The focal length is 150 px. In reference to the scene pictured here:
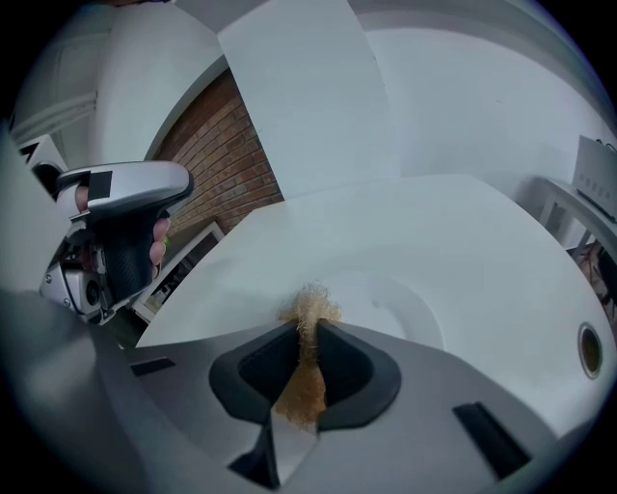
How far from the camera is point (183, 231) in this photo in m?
1.051

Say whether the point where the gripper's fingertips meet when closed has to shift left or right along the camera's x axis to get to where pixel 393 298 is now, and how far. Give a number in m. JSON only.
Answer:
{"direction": "right", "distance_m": 0.097}

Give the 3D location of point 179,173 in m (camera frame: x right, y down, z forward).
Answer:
(-0.094, -0.055, 0.079)

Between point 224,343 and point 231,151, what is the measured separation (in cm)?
85.1

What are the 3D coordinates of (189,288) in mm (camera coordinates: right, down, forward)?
(-285, 94, 287)

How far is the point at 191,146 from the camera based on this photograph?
0.619 meters

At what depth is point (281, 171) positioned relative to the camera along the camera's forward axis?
0.462m

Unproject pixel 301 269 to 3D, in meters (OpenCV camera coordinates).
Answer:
(-0.011, 0.032, 0.222)

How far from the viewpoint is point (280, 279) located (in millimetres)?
219

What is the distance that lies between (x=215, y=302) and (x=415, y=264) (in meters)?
0.313

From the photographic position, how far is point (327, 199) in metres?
0.404

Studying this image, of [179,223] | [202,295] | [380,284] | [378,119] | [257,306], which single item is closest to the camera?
[380,284]

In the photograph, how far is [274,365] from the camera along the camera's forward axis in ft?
0.234

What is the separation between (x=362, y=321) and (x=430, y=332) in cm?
6.7

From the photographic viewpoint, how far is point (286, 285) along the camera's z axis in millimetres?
207

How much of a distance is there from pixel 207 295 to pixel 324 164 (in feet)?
1.507

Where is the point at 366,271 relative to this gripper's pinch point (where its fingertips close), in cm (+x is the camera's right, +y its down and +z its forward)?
(8.1, -2.4, 7.1)

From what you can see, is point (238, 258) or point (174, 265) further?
point (174, 265)

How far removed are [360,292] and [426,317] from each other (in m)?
0.075

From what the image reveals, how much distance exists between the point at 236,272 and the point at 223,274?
3.9 cm

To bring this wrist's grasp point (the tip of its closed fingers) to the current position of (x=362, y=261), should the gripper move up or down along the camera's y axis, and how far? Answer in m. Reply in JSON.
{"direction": "up", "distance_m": 0.035}

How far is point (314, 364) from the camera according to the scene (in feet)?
0.314

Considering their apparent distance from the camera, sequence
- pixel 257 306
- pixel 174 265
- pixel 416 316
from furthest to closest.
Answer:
1. pixel 174 265
2. pixel 257 306
3. pixel 416 316

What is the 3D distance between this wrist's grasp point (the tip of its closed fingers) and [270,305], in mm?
95

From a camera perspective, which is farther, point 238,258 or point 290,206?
point 290,206

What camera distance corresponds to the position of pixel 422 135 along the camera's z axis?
328mm
